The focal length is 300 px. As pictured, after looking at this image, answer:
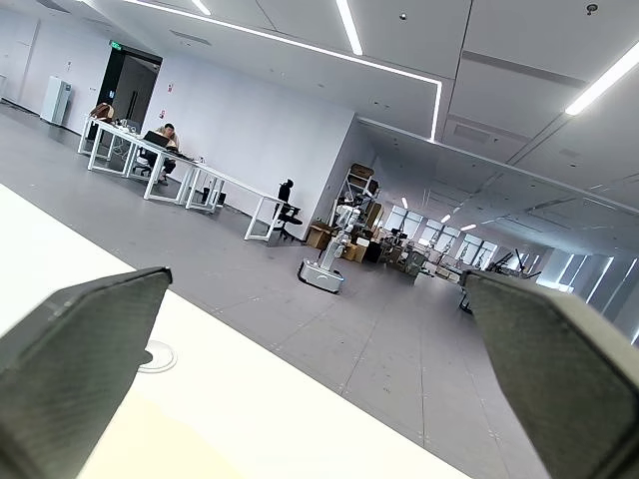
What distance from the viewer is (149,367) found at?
1.100 feet

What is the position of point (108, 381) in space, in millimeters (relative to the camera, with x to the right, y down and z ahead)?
(-47, 28, 68)

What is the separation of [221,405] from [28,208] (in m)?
0.588

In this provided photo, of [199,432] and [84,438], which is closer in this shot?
[84,438]

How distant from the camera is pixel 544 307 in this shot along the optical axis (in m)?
0.061

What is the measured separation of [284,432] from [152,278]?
1.001ft

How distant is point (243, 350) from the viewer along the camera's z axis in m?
0.435

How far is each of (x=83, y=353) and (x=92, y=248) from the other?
0.599m

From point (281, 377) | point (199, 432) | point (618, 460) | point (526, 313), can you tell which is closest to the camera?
point (618, 460)

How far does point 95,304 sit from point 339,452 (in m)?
0.348

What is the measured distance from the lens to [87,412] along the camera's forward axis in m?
0.061

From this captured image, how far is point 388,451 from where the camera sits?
1.203 ft

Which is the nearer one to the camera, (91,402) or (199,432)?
(91,402)

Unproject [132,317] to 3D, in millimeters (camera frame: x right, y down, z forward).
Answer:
(-47, 15, 77)

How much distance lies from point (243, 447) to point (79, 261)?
15.87 inches

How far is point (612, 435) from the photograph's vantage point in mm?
47

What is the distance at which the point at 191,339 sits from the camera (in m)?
0.411

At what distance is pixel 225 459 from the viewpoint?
0.272m

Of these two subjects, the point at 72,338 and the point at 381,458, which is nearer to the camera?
the point at 72,338

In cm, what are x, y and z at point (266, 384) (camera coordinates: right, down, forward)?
(-6.7, 16.4, 38.8)

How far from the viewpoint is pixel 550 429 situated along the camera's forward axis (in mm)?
61

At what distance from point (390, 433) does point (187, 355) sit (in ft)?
0.920

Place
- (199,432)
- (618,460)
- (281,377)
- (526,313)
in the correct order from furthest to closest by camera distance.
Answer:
(281,377) → (199,432) → (526,313) → (618,460)
